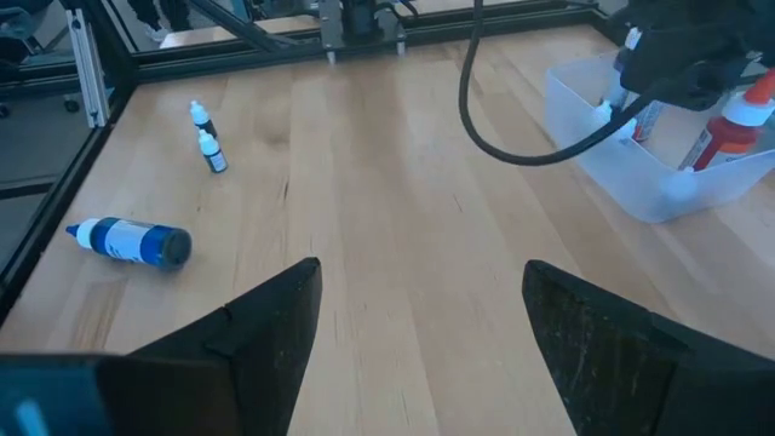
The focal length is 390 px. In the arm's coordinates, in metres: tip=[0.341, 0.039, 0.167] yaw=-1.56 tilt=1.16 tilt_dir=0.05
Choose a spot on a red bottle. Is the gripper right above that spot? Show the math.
Red bottle: at (724, 143)
Where the gripper would land: below the picture
Offset right in the picture ≈ 0.244 m
Offset up in the picture ≈ 0.191 m
Picture right, in the arm's axes = (cos(yaw), sin(yaw)) = (cos(-1.56), sin(-1.56)) = (0.011, -1.000)
Picture up, in the arm's axes = (-sin(yaw), cos(yaw)) = (1.000, 0.011)
Move = offset right × picture right + offset up × picture up = 0.244 × (0.011, -1.000) + 0.191 × (1.000, 0.011) = (0.194, -0.242) m
Target = tip + move = (0.341, 0.039) + (0.194, -0.242) = (0.535, -0.203) m
Length of the move = √(0.194² + (-0.242)²) = 0.310 m
Lined up (within 0.02 m)? 0.310 ≥ 0.02, so no
